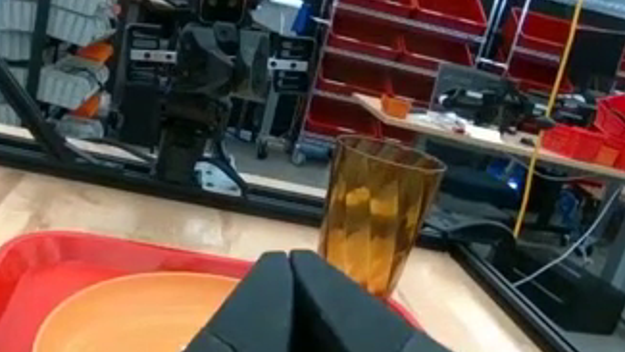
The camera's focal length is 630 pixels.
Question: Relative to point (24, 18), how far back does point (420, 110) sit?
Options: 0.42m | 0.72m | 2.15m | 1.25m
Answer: 0.42m

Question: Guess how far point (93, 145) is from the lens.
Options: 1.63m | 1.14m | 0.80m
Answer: 0.80m

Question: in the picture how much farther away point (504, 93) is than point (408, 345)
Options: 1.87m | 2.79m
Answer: 2.79m

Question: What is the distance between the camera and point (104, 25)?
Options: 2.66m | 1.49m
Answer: 2.66m

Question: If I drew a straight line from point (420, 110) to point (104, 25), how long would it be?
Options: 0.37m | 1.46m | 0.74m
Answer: 1.46m

